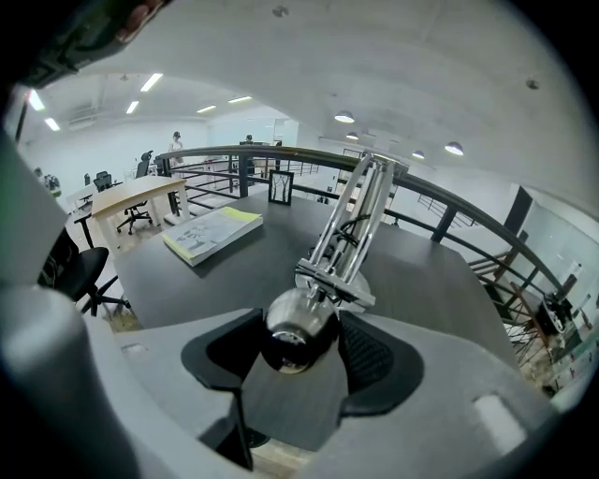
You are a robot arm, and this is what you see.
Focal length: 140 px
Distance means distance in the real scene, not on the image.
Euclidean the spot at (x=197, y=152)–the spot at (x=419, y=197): 301.2 inches
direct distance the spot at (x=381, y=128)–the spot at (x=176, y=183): 246.5 inches
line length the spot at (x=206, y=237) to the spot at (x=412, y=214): 290.0 inches
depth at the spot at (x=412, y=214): 211.5 inches
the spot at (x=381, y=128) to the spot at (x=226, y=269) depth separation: 147.8 inches
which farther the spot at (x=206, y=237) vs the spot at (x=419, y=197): The spot at (x=419, y=197)
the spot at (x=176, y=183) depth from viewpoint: 34.4 inches
